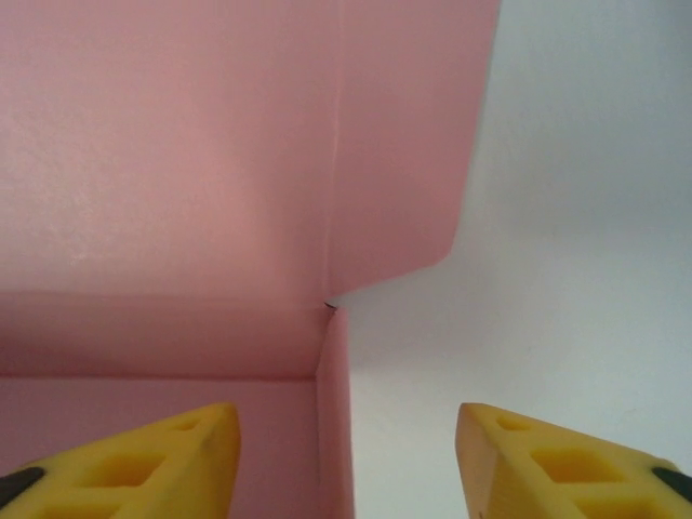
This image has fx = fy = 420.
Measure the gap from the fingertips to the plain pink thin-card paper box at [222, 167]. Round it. It measures 7cm.
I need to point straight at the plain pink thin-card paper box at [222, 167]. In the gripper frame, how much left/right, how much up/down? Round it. You'd move 3cm left and 5cm up.
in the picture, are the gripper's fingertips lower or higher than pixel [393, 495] In the picture, the gripper's fingertips appear higher than pixel [393, 495].
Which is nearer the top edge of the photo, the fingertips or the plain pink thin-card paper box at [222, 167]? The plain pink thin-card paper box at [222, 167] is closer to the top edge than the fingertips.
